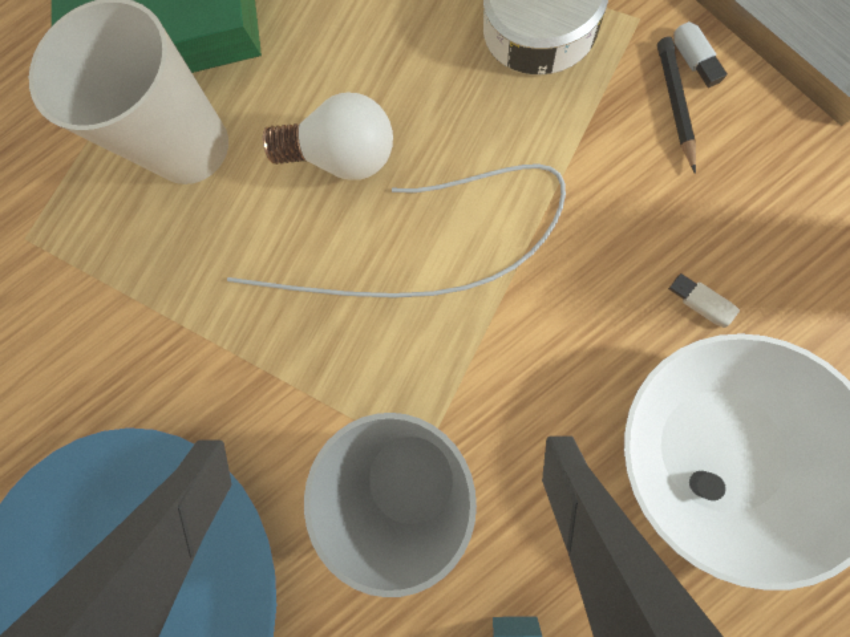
> For alignment with the bulb @ column 335, row 138, how should the TCP move sideways and vertically in the tool frame in cm?
4.4 cm to the left, 8.4 cm up
> In the left-right direction, how far is the plug @ column 704, row 300 from the fingers in cm?
18.9 cm to the right
> In this image, how far are the gripper's fingertips from the plate @ column 100, row 500 in cm?
29.5 cm
> Distance, please: fingertips to the cup @ column 389, row 504. In cm, please.
18.5 cm
> Is the gap between the fingertips and the cup @ column 113, row 76 smaller than 20 cm? Reply YES or NO.
NO
> Which direction along each gripper axis, and how far, to get the fingertips on the cap @ column 707, row 485 in cm?
17.5 cm to the right, 10.2 cm down, 10.7 cm forward
